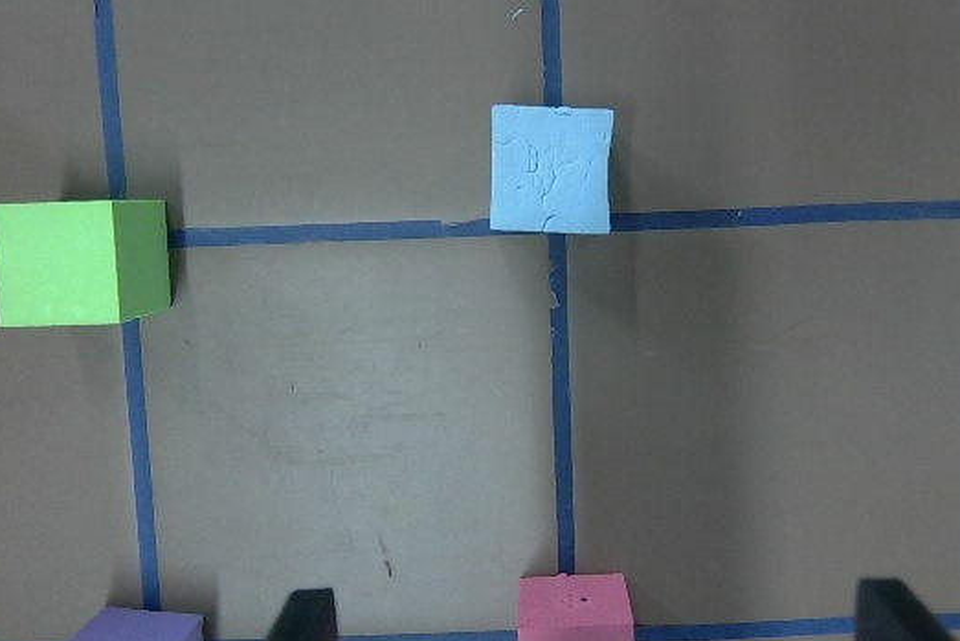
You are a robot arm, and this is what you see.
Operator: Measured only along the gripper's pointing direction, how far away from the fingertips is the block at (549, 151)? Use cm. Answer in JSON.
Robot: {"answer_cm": 25.9}
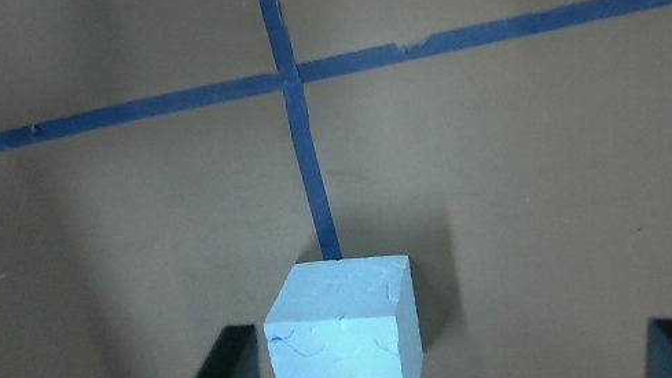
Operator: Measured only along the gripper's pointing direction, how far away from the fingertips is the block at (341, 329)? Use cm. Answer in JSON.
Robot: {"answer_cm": 10.5}
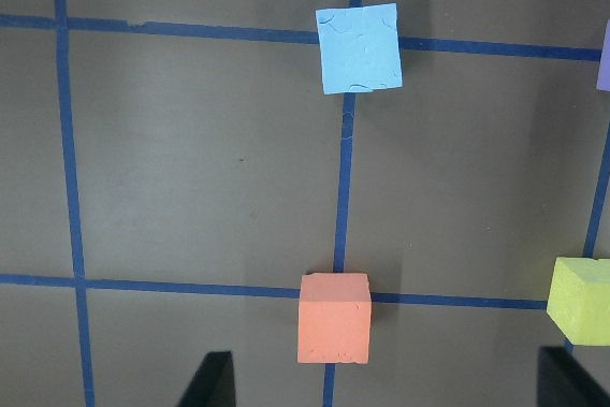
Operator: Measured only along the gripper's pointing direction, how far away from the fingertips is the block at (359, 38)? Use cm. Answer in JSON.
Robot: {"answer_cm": 21.9}
